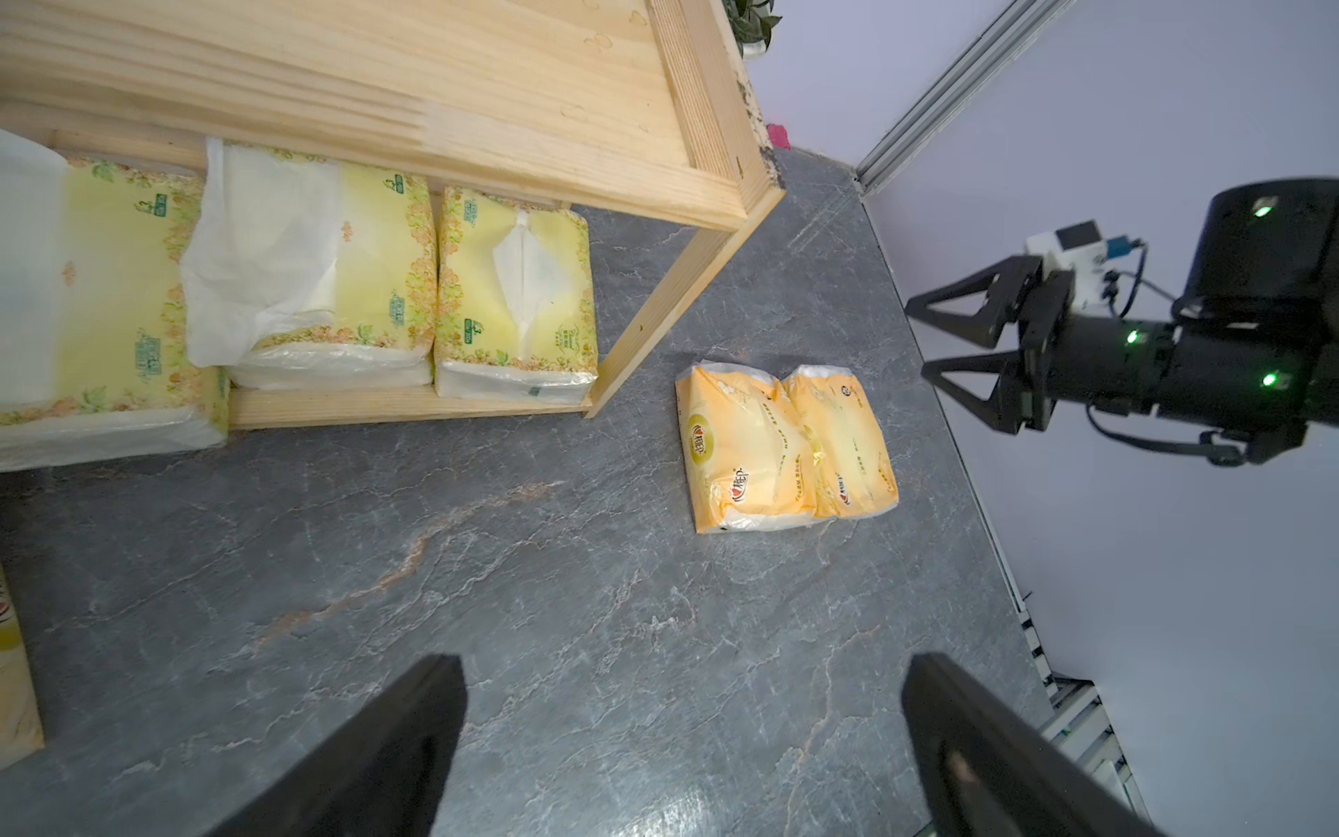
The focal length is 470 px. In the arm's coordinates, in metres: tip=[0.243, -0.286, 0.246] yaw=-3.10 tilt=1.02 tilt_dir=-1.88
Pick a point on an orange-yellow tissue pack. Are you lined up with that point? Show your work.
Orange-yellow tissue pack: pixel (746, 443)
Where the gripper would land if lowered straight down: (482, 667)
Gap right in the image ≈ 0.168 m
Gap up in the image ≈ 0.149 m
Image right, in the arm's axes = (cos(yaw), sin(yaw)) = (cos(-3.10), sin(-3.10)) = (-0.999, -0.042)
Image up, in the arm's axes = (-sin(yaw), cos(yaw)) = (0.042, -0.999)
Move = gap right × image right + gap up × image up = 0.168 × (-0.999, -0.042) + 0.149 × (0.042, -0.999) = (-0.162, -0.156) m
Goal = tip + move = (0.243, -0.286) + (-0.162, -0.156) = (0.081, -0.442) m
Length of the move = √((-0.162)² + (-0.156)²) = 0.225 m
Lined up (within 0.02 m)? 0.225 ≥ 0.02, so no
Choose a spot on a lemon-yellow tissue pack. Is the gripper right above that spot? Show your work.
Lemon-yellow tissue pack: pixel (513, 350)
Where the gripper would land if lowered straight down: (482, 667)
Gap right in the image ≈ -0.020 m, after correcting for the viewing angle (in raw pixels, the point is right of the landing spot)
Gap up in the image ≈ 0.161 m
Image right, in the arm's axes = (cos(yaw), sin(yaw)) = (cos(-3.10), sin(-3.10)) = (-0.999, -0.042)
Image up, in the arm's axes = (-sin(yaw), cos(yaw)) = (0.042, -0.999)
Move = gap right × image right + gap up × image up = -0.020 × (-0.999, -0.042) + 0.161 × (0.042, -0.999) = (0.027, -0.160) m
Goal = tip + move = (0.243, -0.286) + (0.027, -0.160) = (0.270, -0.446) m
Length of the move = √(0.027² + (-0.160)²) = 0.162 m
Lined up (within 0.02 m)? 0.162 ≥ 0.02, so no
